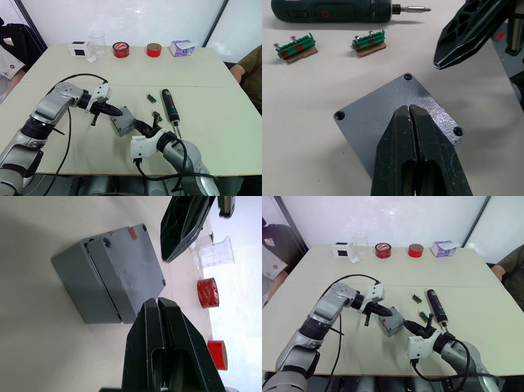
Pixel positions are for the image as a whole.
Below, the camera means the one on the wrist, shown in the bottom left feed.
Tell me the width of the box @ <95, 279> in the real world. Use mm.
Around 92 mm, I'd say.
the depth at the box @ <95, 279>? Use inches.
Looks like 4.7 in.
